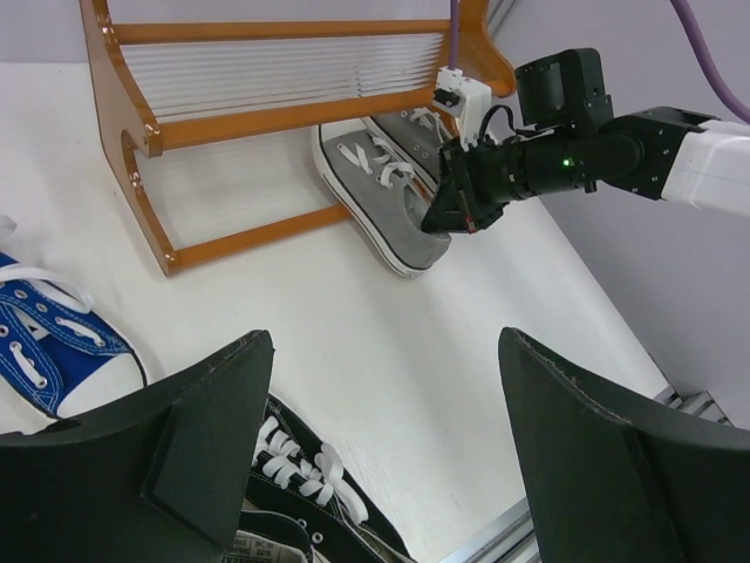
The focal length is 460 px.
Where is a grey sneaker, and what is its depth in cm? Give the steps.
Position in the image: (360, 167)
Opposite edges: (352, 213), (411, 167)
Span in the image = √((411 - 352)² + (213 - 167)²) = 75 px
Real span ≈ 9.8 cm
Distance = focal length · real span / span in the image = 460 · 9.8 / 75 = 60.1 cm
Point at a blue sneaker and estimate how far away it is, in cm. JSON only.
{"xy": [66, 364], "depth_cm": 36.7}
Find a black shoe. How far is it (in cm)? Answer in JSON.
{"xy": [300, 480], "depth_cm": 36.7}
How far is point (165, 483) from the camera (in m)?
0.078
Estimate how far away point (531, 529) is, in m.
0.498
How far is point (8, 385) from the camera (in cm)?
38.3
